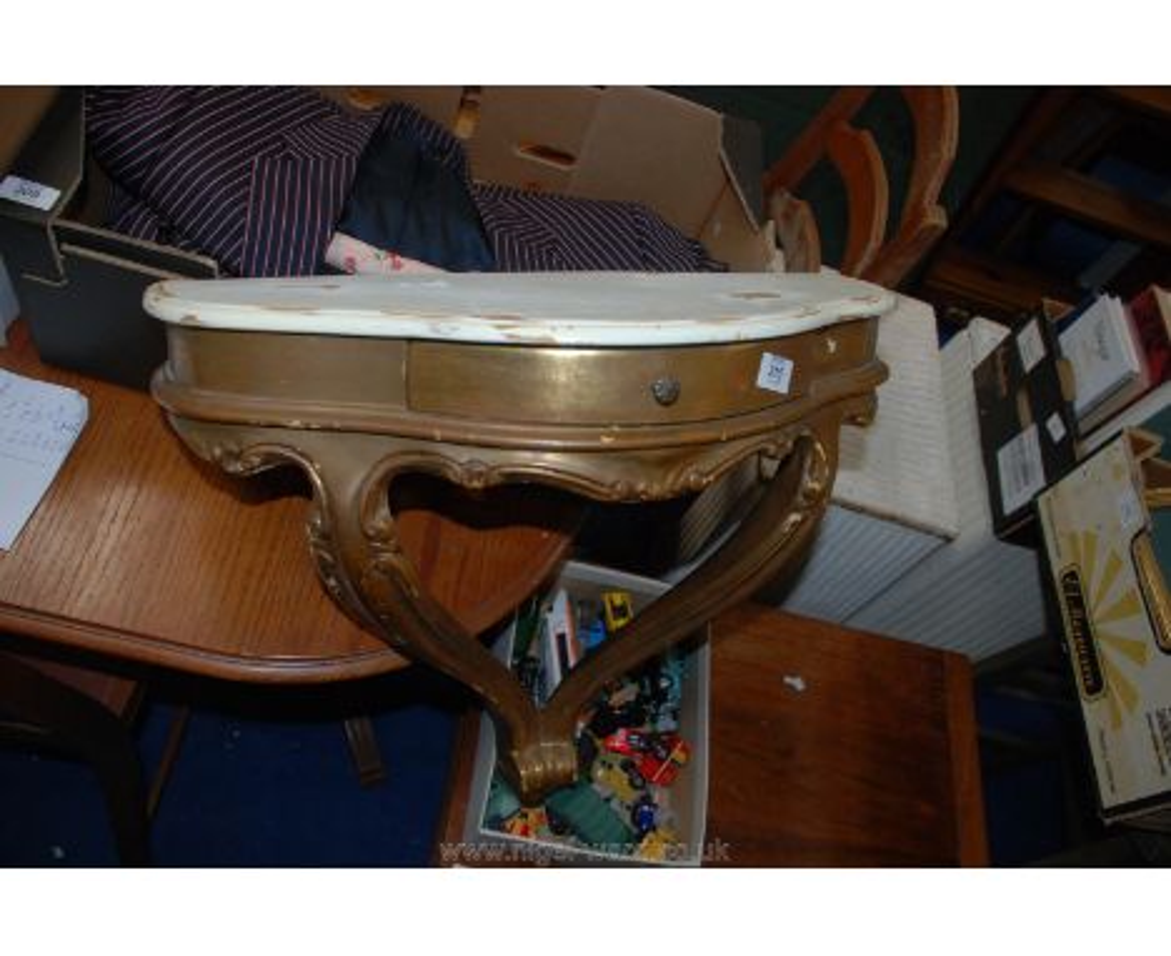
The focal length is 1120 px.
Give an estimate of the overall length of the white marble table top. Answer: Maybe 0.65 meters.
To pick up the gilt console table, how wide is it across? Answer: About 0.62 meters across.
Is the open cardboard box at (679, 792) or is the white marble table top the farther one from the camera? Answer: The open cardboard box, it's more distant.
